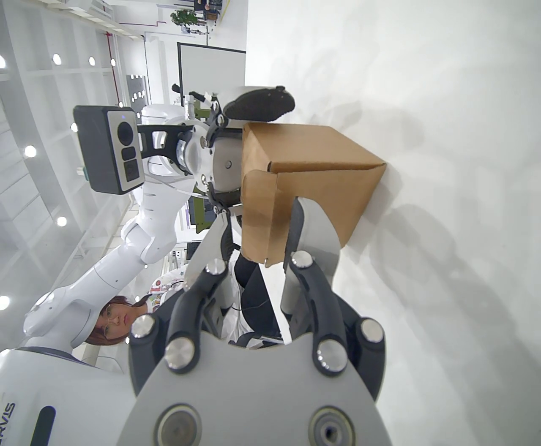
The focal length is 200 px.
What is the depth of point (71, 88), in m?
3.745
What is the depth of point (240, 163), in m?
0.201
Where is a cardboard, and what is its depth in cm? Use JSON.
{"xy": [288, 161], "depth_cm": 11.8}
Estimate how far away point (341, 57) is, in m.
0.169
